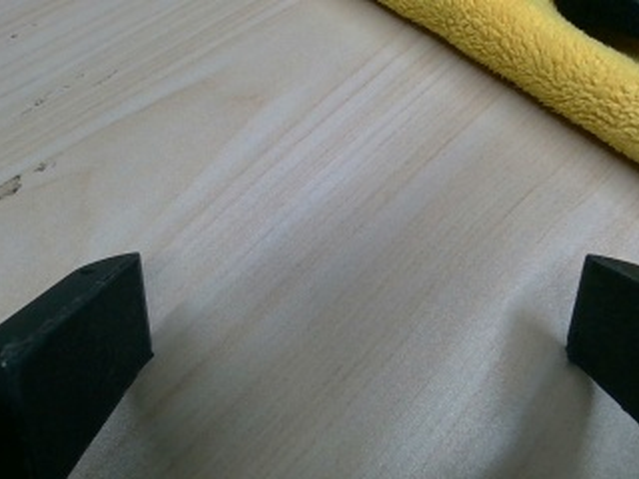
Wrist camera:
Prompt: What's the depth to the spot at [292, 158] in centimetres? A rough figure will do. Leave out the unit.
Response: 12

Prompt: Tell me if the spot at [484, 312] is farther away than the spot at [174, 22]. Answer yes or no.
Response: No

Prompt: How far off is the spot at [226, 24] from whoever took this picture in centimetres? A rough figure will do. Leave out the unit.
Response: 14

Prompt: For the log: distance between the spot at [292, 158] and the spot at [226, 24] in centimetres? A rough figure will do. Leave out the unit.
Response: 6

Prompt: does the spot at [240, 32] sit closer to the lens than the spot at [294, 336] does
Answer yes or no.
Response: No

